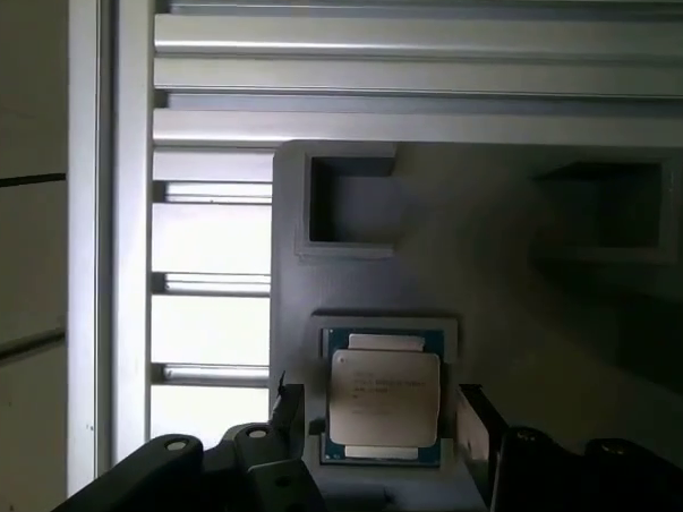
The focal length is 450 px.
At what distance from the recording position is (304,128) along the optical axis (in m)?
0.190

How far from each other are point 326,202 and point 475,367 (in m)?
0.092

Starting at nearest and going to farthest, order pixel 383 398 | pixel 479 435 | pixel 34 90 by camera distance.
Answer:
1. pixel 479 435
2. pixel 383 398
3. pixel 34 90

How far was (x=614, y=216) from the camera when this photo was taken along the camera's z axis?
0.171 meters

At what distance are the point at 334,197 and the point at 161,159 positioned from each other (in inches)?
3.03

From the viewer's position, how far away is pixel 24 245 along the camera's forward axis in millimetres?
1029

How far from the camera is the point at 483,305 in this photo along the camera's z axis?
0.601ft

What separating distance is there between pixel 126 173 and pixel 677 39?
240 millimetres

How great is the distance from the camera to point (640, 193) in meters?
0.156

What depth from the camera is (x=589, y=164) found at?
6.06 inches

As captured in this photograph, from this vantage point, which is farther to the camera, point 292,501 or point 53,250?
point 53,250

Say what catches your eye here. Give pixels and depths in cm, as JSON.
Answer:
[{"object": "cpu", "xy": [384, 398], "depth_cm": 17.0}]

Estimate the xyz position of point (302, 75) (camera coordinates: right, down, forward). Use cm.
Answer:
(-1.6, -7.6, 19.0)

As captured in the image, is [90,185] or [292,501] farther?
[90,185]

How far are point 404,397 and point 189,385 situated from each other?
0.093m

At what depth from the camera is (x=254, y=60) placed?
0.191m

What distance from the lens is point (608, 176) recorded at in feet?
0.552

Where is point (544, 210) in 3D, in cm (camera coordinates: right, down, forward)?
(8.3, -1.9, 18.2)
